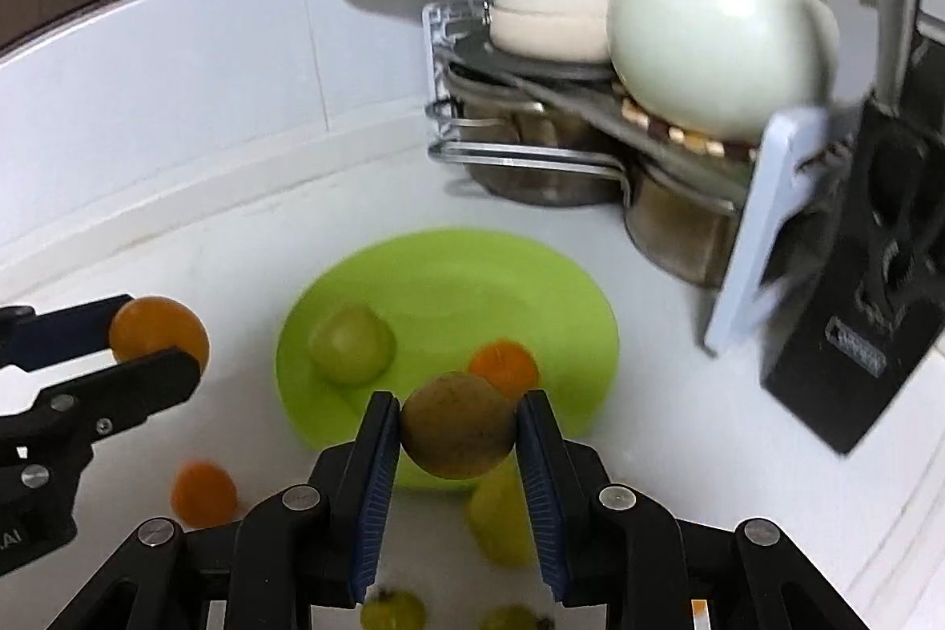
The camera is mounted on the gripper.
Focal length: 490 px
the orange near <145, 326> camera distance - 5.4 inches
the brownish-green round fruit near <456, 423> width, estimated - 1.1 inches
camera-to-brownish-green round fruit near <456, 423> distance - 4.4 inches
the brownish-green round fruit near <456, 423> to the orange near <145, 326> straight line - 4.2 inches
